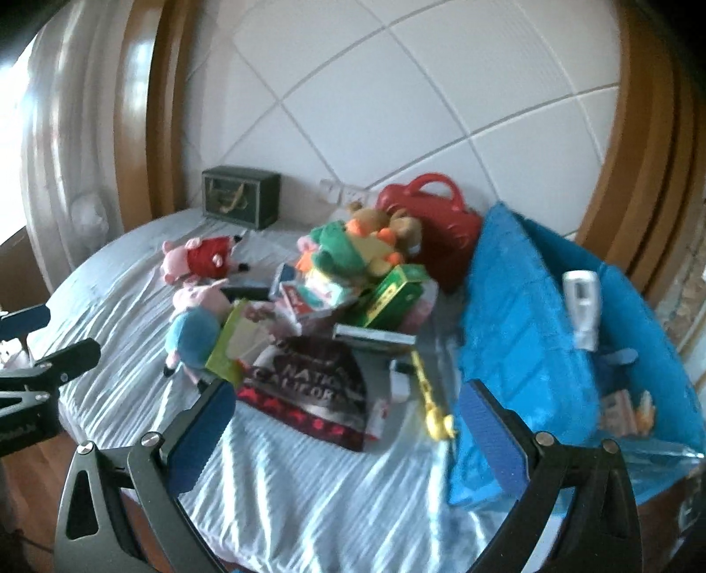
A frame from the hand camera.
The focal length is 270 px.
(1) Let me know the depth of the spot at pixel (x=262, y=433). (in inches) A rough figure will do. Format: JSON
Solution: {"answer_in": 14}
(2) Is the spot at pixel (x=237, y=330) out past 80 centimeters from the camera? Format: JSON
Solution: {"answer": false}
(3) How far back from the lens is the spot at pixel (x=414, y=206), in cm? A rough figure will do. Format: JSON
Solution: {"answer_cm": 64}
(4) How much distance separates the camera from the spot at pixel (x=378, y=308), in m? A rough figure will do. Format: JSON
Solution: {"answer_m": 0.49}
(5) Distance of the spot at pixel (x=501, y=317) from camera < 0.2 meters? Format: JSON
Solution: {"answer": false}
